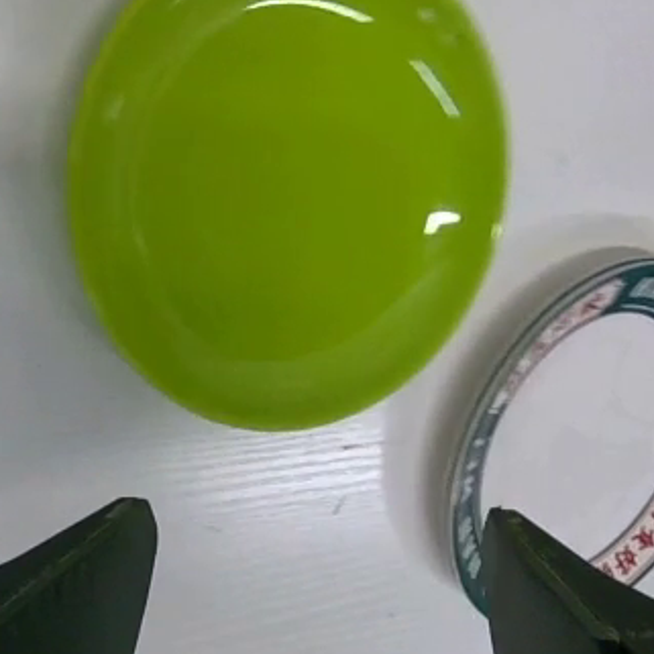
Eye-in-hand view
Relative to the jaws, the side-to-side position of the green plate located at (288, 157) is 1.2 centimeters left.
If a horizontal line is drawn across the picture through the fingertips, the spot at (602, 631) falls below it.
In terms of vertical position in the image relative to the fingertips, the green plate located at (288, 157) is further up.
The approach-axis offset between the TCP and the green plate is 13.9 centimeters.
